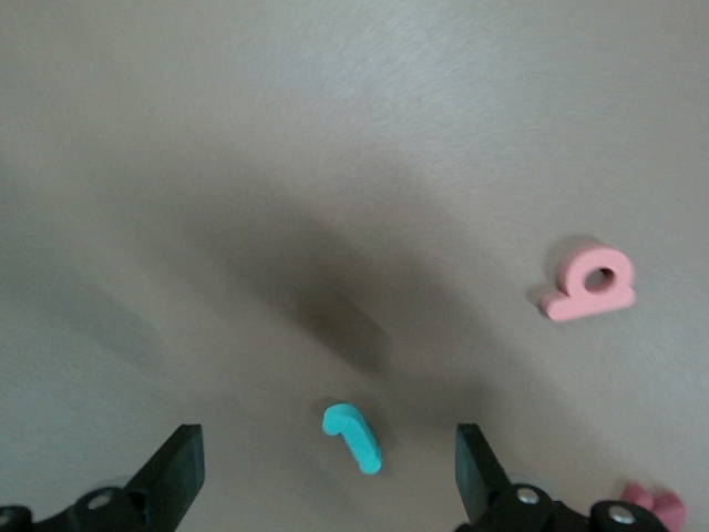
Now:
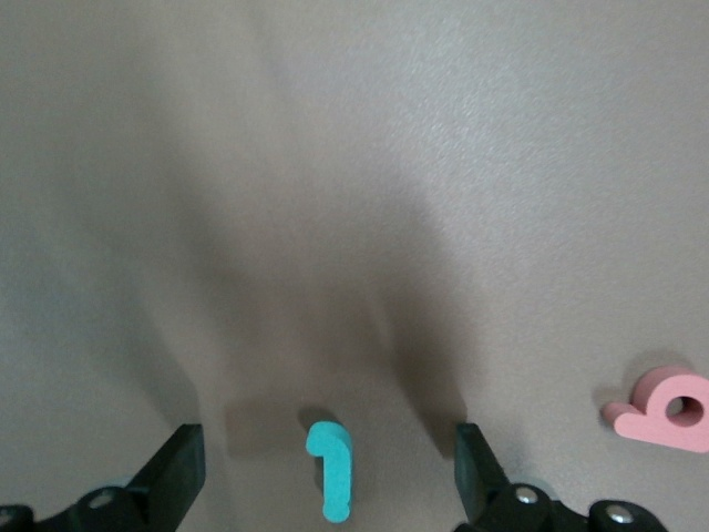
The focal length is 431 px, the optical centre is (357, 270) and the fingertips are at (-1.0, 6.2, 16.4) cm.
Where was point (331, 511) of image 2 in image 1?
[366, 466]
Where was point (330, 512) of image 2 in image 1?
[365, 467]
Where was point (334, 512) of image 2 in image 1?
[368, 466]
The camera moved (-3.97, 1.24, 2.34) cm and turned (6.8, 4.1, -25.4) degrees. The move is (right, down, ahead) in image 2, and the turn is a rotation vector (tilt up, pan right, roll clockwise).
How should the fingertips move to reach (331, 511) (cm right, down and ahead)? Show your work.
Match in image 1: (366, 466)
Lens distortion: small
Corrected for the turn = (366, 466) rotated by (-6.8, -4.1, 25.4) degrees = (233, 508)
Disparity in x = 233 - 331 = -98 px
Pixels from centre = 233 - 357 = -124 px
Depth = (focal length × move right - pixels from centre × move ahead) / disparity = (431 × (-3.97) - (-124) × 2.34) / (-98) = (-1711.07 - (-290.16)) / (-98) = -1420.91 / (-98) = 14.5 cm
Right of the camera = (x - centre x) × depth / focal length = (331 - 357) × 14.5 / 431 = -0.9 cm
Down from the camera = (y - centre y) × depth / focal length = (511 - 270) × 14.5 / 431 = 8.1 cm
From the fingertips = (right, down, depth) - fingertips = (-0.9, 8.1, 14.5) - (-1.0, 6.2, 16.4) = (0.1, 1.9, -1.9) cm
Would closing now pinch that exact spot? maybe
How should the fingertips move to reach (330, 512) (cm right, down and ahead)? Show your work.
Match in image 1: (365, 467)
Lens distortion: small
Corrected for the turn = (365, 467) rotated by (-6.8, -4.1, 25.4) degrees = (231, 509)
Disparity in x = 231 - 330 = -99 px
Pixels from centre = 231 - 357 = -126 px
Depth = (focal length × move right - pixels from centre × move ahead) / disparity = (431 × (-3.97) - (-126) × 2.34) / (-99) = (-1711.07 - (-294.84)) / (-99) = -1416.23 / (-99) = 14.3 cm
Right of the camera = (x - centre x) × depth / focal length = (330 - 357) × 14.3 / 431 = -0.9 cm
Down from the camera = (y - centre y) × depth / focal length = (512 - 270) × 14.3 / 431 = 8.0 cm
From the fingertips = (right, down, depth) - fingertips = (-0.9, 8.0, 14.3) - (-1.0, 6.2, 16.4) = (0.1, 1.8, -2.1) cm
Would closing now pinch that exact spot? maybe
